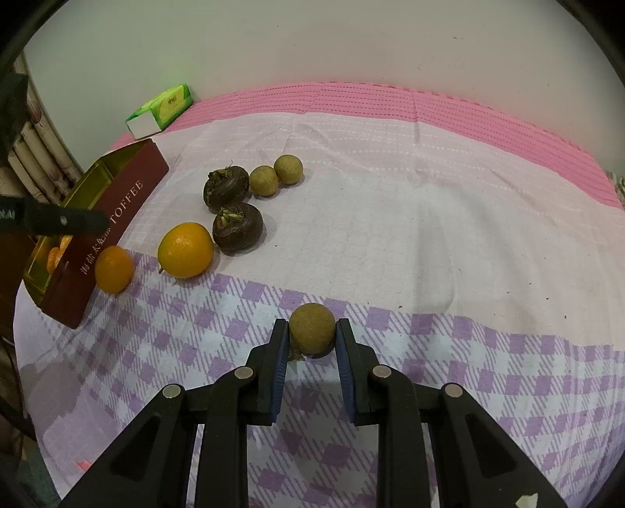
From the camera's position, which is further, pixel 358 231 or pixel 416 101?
pixel 416 101

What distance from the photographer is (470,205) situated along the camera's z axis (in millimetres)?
161

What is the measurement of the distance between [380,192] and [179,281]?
0.168 m

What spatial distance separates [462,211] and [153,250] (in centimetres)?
26.0

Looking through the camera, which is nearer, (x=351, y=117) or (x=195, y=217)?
(x=195, y=217)

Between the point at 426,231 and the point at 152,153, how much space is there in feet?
0.985

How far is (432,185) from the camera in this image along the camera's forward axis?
17.7 centimetres

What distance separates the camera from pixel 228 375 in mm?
74

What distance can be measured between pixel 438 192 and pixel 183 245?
195mm

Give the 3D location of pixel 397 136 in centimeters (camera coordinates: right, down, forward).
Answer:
(9.4, -14.0, 22.2)

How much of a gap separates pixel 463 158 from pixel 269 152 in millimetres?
204

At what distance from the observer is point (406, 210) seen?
0.166 metres

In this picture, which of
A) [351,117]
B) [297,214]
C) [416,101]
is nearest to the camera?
[297,214]

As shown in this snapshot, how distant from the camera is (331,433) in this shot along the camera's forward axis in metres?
0.100

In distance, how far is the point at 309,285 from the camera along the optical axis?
0.145 meters

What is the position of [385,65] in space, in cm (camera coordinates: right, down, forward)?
(12.4, -33.5, 28.2)

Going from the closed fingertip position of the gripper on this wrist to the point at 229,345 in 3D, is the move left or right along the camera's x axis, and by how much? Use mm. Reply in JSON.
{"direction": "left", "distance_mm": 49}

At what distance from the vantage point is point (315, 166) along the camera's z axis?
0.673 feet

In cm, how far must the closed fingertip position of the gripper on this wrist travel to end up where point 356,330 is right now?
2.4

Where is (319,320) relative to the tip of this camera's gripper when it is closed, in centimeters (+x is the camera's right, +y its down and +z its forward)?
(0.3, -1.1, -1.9)

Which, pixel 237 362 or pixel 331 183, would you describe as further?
pixel 331 183

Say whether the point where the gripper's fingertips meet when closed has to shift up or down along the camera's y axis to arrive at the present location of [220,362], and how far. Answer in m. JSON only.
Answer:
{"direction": "down", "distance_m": 0.020}

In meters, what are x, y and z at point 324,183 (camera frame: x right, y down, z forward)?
(0.011, -0.069, 0.192)

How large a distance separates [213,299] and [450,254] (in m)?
0.160

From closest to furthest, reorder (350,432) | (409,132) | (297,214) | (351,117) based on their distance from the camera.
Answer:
1. (350,432)
2. (297,214)
3. (409,132)
4. (351,117)

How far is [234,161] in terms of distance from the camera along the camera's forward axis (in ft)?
0.754

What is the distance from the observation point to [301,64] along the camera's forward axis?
31.8 centimetres
